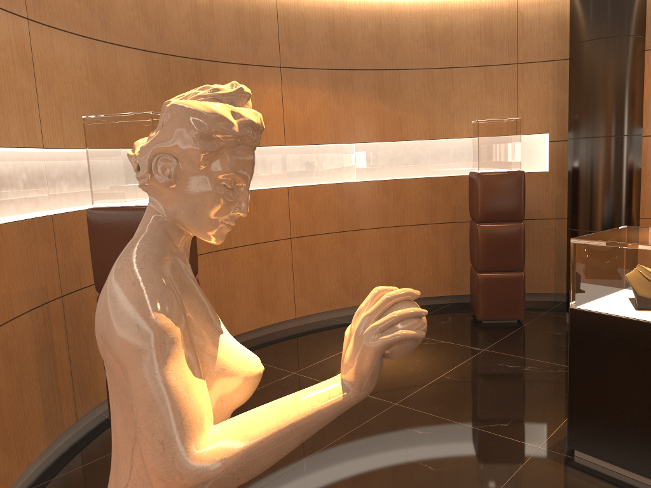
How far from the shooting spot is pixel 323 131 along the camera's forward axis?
5.74 meters

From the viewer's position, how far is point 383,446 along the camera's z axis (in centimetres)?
334

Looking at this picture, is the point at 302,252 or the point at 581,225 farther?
the point at 302,252

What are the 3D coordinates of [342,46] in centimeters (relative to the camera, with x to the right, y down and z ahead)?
(17, -201, 573)

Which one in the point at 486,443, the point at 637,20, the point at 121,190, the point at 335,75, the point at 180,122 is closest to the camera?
the point at 180,122

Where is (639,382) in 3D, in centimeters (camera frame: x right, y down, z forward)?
(154, 68, 277)

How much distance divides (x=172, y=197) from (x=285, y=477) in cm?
252

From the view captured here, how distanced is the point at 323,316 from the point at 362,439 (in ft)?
8.67

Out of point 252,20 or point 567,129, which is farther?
point 567,129

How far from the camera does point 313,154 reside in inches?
225

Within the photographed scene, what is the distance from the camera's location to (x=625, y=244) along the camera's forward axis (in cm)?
274

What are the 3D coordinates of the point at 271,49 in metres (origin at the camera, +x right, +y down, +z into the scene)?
(-0.52, -1.85, 5.34)

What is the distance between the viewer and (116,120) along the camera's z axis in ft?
10.0

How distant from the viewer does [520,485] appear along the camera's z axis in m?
2.88

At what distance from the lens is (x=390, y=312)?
2.73ft

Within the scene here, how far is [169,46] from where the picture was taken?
4551 millimetres

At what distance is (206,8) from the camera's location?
15.9ft

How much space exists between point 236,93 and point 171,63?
3992mm

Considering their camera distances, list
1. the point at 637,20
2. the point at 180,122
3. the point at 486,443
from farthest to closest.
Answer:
the point at 637,20 → the point at 486,443 → the point at 180,122

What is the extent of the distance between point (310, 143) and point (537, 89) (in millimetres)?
2492

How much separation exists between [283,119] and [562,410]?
138 inches

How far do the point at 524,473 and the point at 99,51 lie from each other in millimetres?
3791
